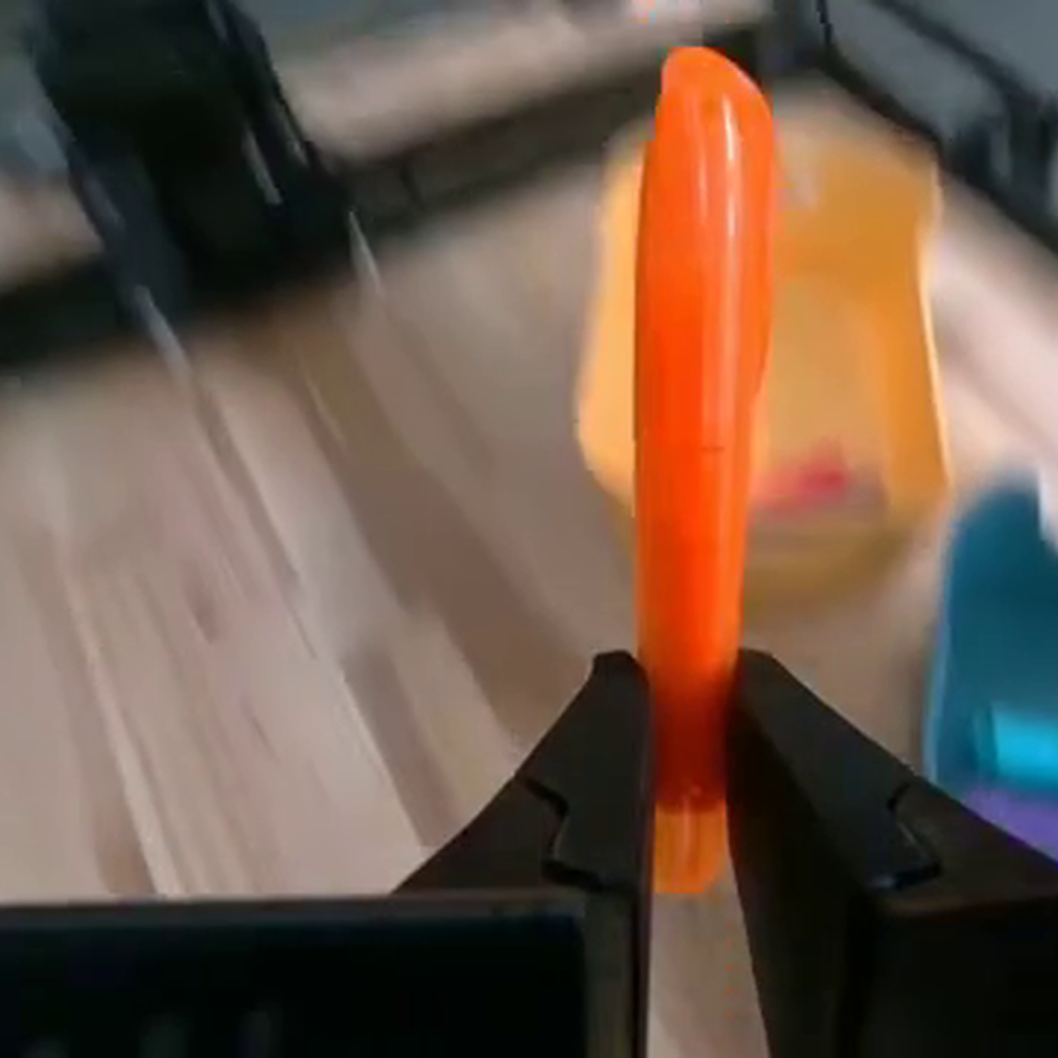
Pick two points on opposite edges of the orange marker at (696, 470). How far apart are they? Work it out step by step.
Physical span ≈ 1.2 cm
Edge pixels: (637, 468), (751, 473)
Apparent span = √((751 − 637)² + (473 − 468)²) = 114 px
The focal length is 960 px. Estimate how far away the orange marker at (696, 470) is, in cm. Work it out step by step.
Distance from the camera = focal length × physical span ÷ apparent span = 960 × 1.2 ÷ 114 = 10.1 cm
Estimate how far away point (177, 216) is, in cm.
46.7
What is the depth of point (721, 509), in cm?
9.6
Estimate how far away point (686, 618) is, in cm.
9.8
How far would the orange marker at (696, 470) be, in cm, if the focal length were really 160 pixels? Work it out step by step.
Distance from the camera = focal length × physical span ÷ apparent span = 160 × 1.2 ÷ 114 = 1.7 cm
